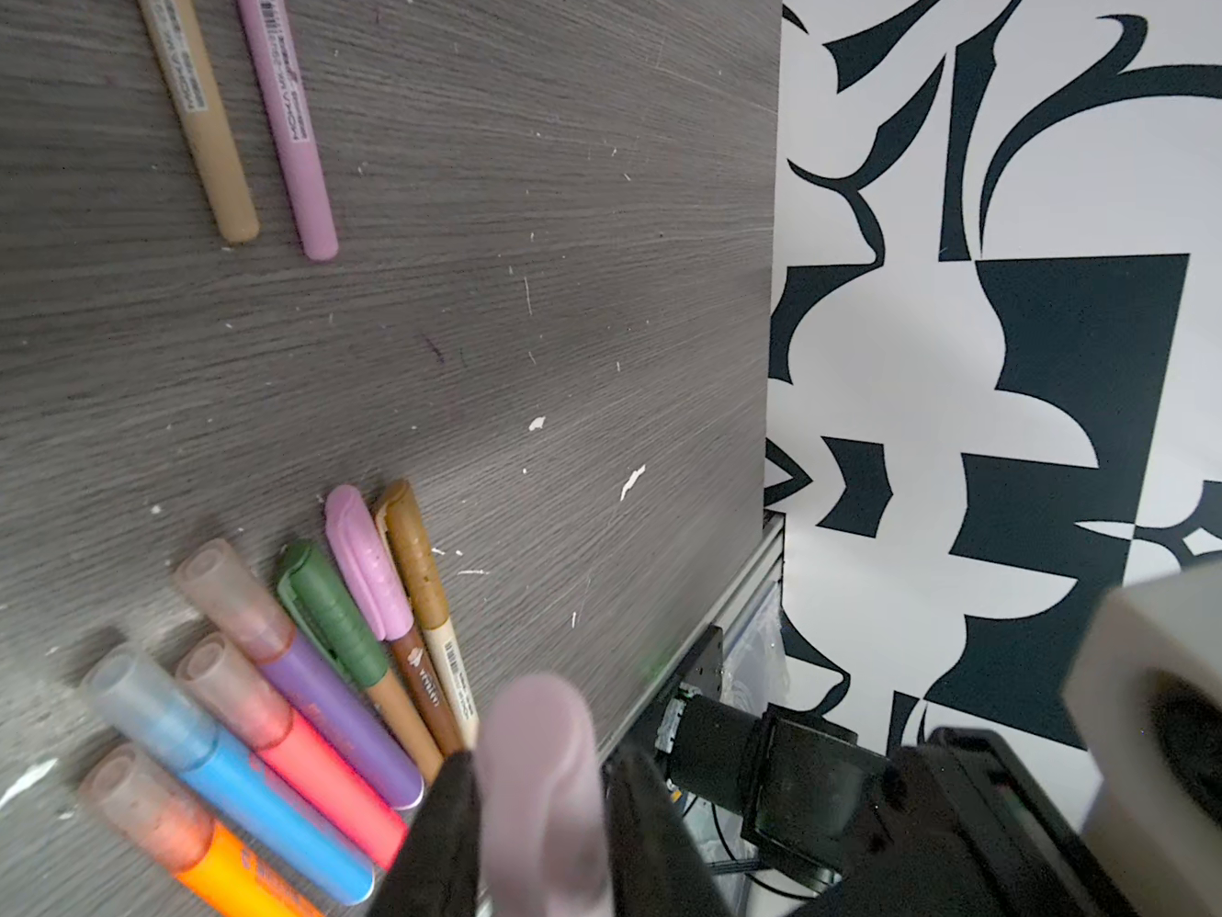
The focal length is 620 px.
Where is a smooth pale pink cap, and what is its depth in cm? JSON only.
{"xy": [368, 571], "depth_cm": 20.9}
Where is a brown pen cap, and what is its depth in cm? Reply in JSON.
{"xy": [400, 511], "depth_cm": 21.9}
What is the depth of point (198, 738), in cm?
16.6
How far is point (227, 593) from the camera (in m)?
0.169
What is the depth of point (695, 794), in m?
0.430
